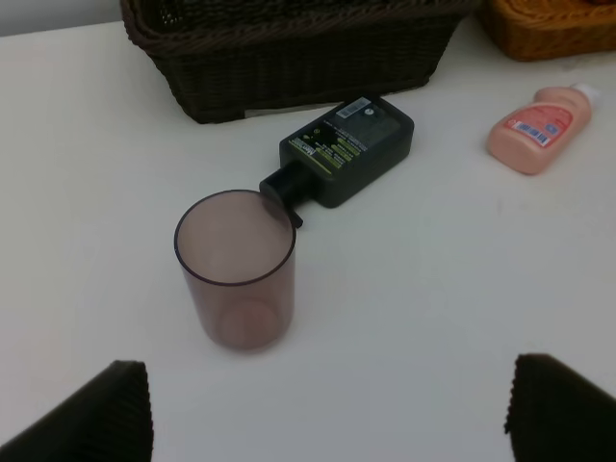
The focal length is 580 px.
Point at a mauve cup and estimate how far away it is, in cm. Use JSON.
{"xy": [236, 236], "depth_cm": 37.6}
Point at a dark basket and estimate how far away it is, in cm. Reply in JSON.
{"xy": [232, 57], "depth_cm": 46.7}
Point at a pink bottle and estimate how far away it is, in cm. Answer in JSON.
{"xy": [529, 139], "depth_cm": 47.6}
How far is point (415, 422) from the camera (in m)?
0.365
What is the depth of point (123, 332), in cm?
40.2
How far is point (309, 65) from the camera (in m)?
0.499
